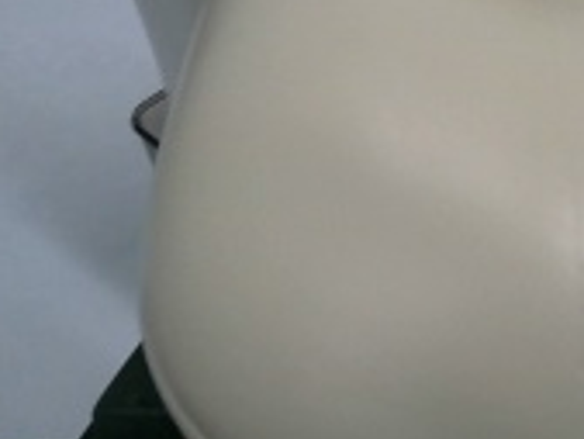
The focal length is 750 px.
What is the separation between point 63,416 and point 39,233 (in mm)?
100

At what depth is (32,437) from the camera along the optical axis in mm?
322

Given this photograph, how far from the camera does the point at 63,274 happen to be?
37.0 centimetres

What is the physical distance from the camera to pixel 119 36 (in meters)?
0.47

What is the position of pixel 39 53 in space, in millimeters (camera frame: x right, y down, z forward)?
(-143, -94, 464)

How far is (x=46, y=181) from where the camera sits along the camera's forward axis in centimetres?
40.5

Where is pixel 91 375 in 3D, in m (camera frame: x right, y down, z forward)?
(-0.086, 0.068, 0.336)

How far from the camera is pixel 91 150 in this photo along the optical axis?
0.41m

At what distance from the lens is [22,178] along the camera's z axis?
409 millimetres

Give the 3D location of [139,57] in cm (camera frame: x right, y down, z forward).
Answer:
(-8.5, -9.2, 45.7)

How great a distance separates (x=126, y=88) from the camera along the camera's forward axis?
17.40 inches

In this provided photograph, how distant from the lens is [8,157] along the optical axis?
418 mm

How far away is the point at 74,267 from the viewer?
37.1cm
